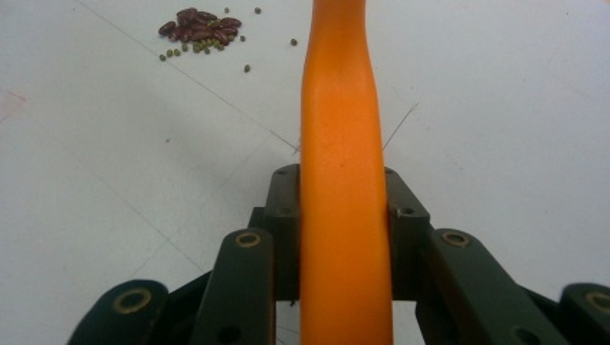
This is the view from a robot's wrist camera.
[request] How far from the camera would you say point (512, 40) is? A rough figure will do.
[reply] 259 mm
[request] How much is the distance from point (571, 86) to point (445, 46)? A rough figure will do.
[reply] 100 mm
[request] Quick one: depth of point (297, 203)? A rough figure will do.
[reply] 86 mm
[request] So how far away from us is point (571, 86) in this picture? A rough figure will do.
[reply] 239 mm
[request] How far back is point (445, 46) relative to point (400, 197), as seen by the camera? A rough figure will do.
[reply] 168 mm
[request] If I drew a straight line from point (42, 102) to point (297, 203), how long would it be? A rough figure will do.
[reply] 227 mm
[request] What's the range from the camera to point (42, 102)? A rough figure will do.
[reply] 214 mm
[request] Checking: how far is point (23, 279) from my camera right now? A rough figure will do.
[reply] 165 mm
